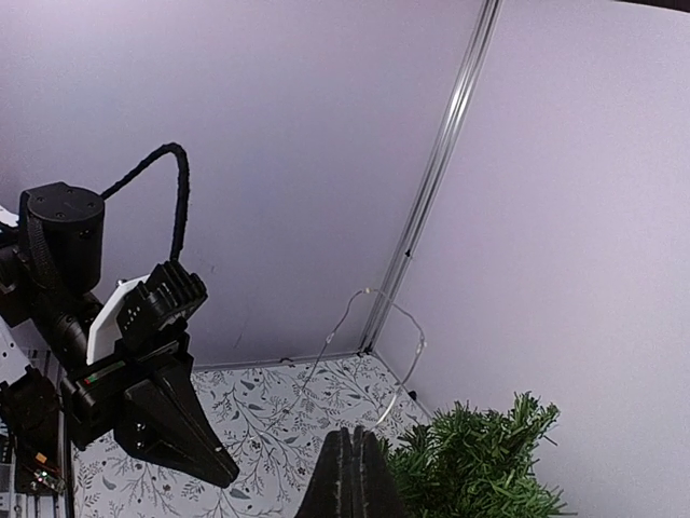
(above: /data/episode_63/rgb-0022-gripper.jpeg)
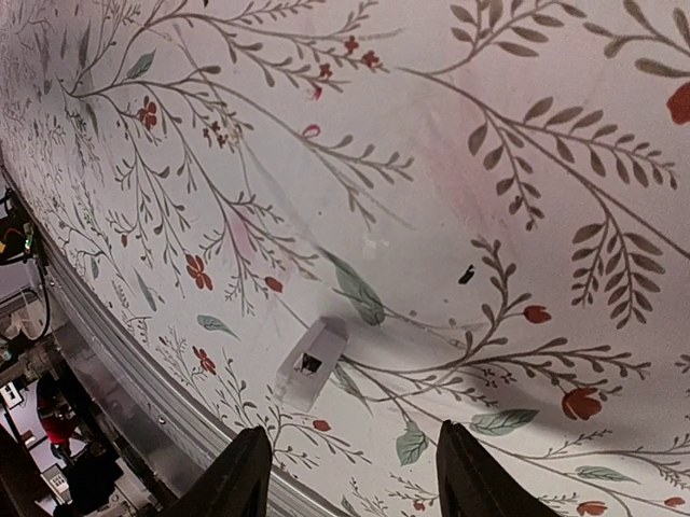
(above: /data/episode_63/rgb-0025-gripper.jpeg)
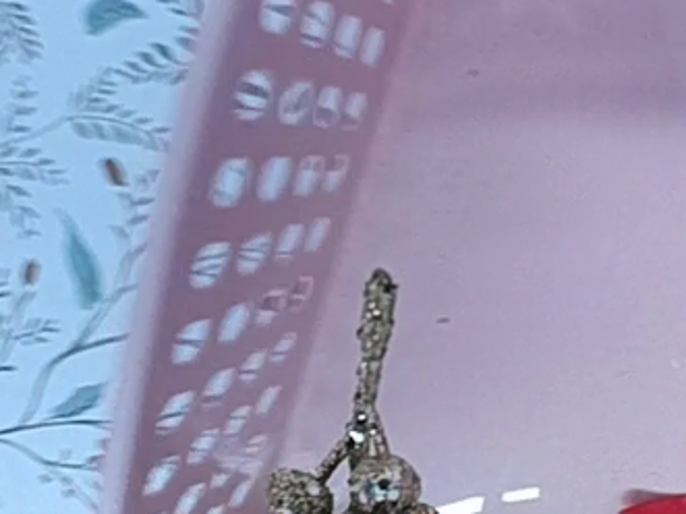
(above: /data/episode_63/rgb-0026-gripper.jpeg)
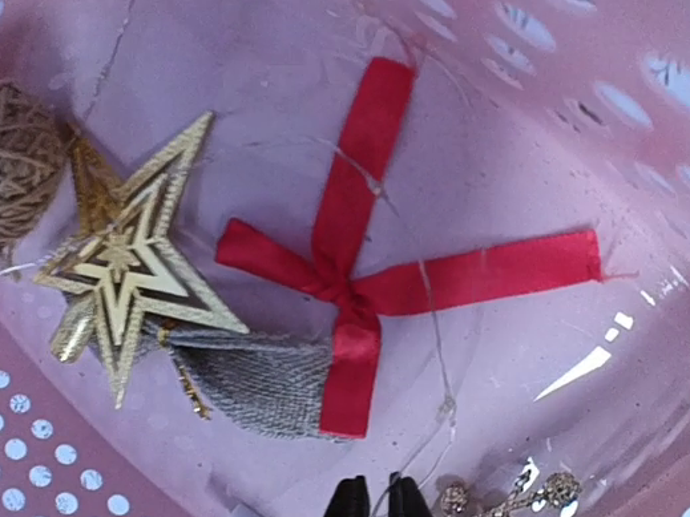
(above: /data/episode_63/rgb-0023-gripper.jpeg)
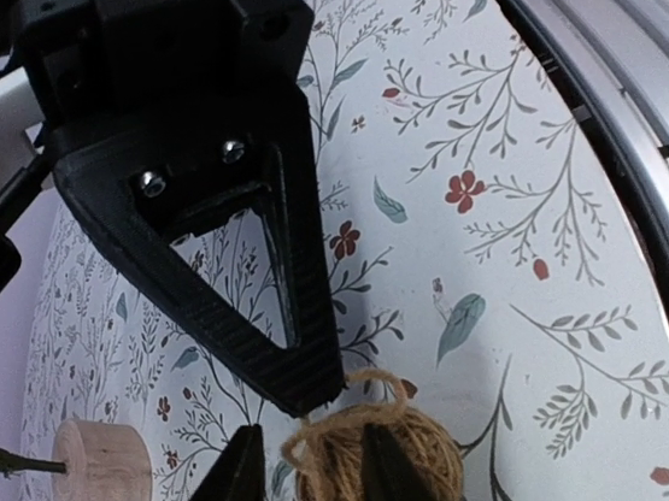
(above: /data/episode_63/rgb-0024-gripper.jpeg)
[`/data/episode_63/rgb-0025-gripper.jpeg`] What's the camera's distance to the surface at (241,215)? 12.4 centimetres
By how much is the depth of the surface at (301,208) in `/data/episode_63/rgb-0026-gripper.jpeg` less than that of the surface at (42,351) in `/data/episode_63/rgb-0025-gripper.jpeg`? 85.8 centimetres
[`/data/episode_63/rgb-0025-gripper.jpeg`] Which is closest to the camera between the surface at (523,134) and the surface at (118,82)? the surface at (523,134)
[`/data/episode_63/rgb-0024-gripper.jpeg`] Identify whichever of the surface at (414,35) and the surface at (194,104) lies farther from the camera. the surface at (414,35)
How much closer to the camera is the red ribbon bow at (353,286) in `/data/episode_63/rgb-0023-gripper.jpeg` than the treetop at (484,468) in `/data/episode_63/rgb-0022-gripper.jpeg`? 8.7 centimetres
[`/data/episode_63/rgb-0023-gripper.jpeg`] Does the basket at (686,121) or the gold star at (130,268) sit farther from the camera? the gold star
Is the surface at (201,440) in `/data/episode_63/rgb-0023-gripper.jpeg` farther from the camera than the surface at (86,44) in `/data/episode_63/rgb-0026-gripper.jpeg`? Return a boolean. false
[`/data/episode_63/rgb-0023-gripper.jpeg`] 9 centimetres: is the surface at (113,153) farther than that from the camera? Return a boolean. true
